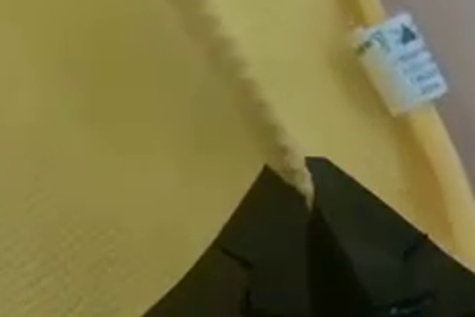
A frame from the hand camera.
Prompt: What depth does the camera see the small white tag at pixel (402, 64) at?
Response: 152 millimeters

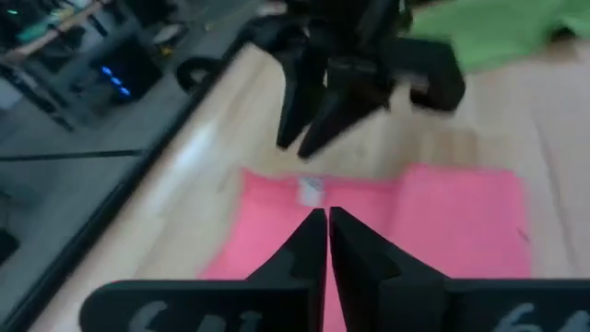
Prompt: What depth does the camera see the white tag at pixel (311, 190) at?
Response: 287 millimeters

